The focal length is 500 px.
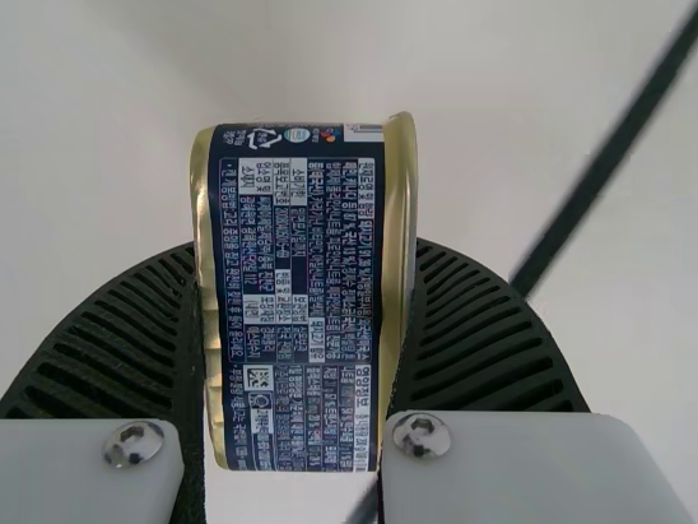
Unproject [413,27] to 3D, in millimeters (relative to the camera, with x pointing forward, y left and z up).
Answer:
(243, -31, 115)

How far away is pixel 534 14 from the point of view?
0.260m

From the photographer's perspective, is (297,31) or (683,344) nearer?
(297,31)

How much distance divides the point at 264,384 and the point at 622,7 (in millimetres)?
291

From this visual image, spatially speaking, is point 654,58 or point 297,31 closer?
point 297,31

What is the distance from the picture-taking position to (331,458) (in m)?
0.120

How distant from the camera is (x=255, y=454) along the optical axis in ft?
0.388

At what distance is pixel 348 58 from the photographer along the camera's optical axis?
9.32 inches

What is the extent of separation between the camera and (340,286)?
0.106m

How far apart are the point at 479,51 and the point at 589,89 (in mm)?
74

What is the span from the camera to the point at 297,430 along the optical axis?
11.7 centimetres

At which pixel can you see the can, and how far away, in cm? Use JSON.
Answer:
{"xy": [303, 320], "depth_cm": 10.8}

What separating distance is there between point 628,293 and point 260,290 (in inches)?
11.59

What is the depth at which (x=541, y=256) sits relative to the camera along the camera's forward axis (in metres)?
0.296

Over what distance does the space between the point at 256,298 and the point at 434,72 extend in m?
0.188

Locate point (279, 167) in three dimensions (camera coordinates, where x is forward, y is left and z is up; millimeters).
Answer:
(101, 14, 19)

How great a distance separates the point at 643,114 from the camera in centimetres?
29.5

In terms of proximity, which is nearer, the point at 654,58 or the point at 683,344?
the point at 654,58
